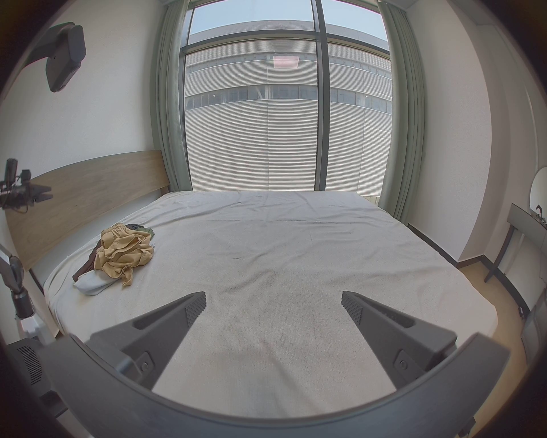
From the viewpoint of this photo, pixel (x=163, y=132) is 111.8 cm away.
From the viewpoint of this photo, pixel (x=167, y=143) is 118.0 cm away.
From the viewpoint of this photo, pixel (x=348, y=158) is 129.8 cm away.
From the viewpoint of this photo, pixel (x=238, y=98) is 117.9 cm away.
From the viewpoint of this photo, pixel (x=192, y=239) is 60.9 cm away.
